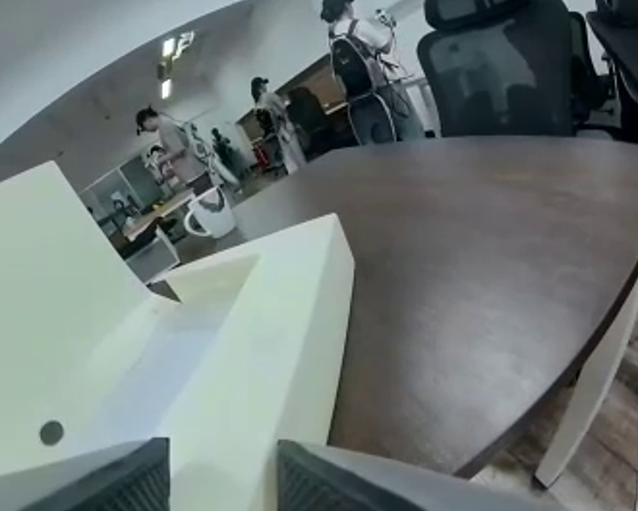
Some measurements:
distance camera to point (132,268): 49.5 centimeters
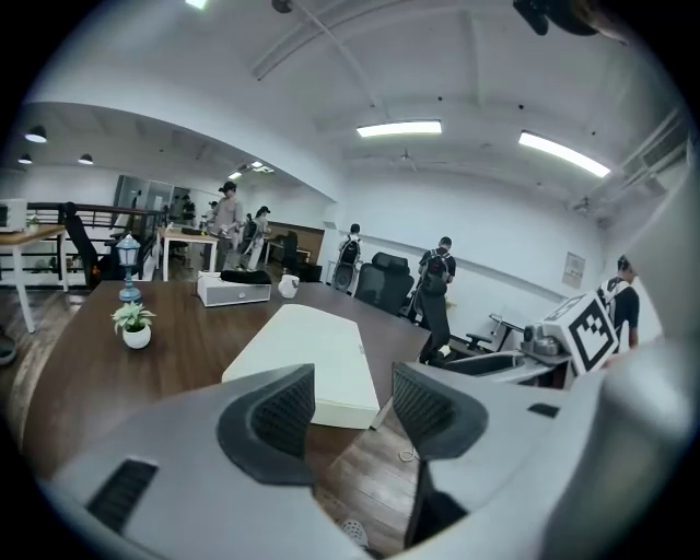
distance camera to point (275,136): 202.0 centimeters
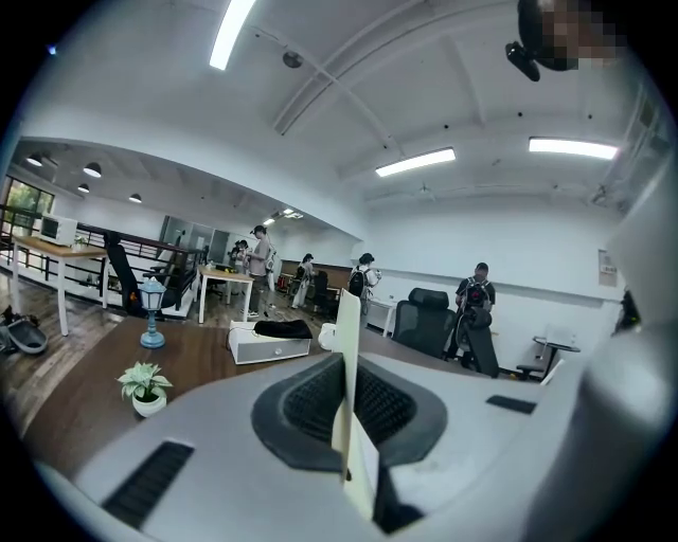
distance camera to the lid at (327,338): 58.7 centimeters
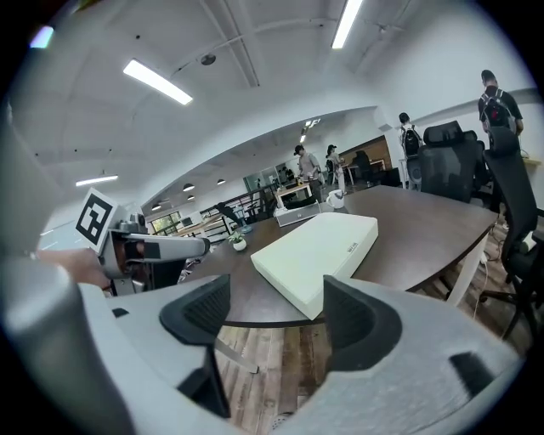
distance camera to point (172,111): 218.1 centimeters
